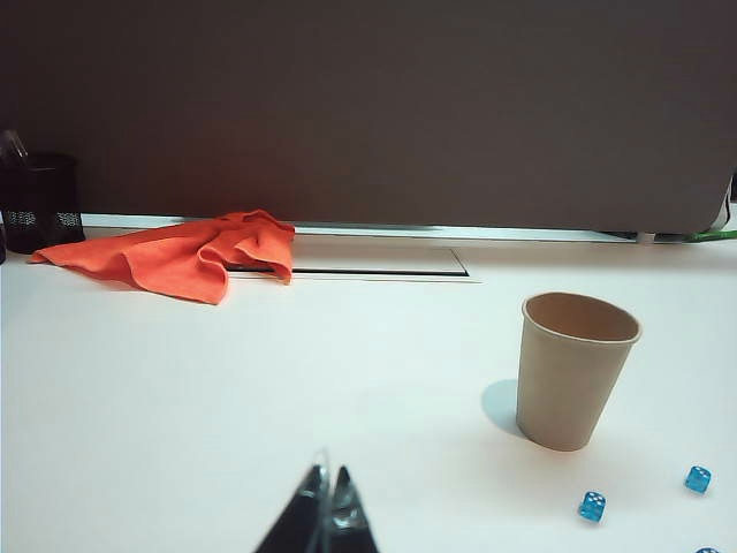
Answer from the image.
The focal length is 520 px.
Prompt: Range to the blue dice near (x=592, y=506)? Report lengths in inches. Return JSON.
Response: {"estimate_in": 12.2}

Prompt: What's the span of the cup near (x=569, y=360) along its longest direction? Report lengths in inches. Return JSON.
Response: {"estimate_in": 4.3}

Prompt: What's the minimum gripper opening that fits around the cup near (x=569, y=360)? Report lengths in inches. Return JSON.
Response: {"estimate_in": 2.5}

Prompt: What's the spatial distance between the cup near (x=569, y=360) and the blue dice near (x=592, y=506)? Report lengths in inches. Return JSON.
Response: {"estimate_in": 3.4}

